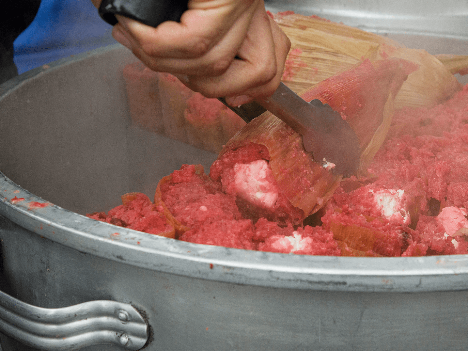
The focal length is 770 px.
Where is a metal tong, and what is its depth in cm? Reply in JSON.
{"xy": [282, 100], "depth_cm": 48.8}
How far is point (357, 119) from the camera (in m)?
0.58
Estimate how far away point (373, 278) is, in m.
0.40
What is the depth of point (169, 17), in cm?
41.3
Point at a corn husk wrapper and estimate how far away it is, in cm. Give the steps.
Position in the image: (356, 110)
Edge pixels: (275, 176), (408, 63)
Size in the image = √((408 - 275)² + (176 - 63)²) = 175 px
True size ≈ 12.9 cm
Depth = focal length · true size / size in the image = 770 · 12.9 / 175 = 56.8 cm
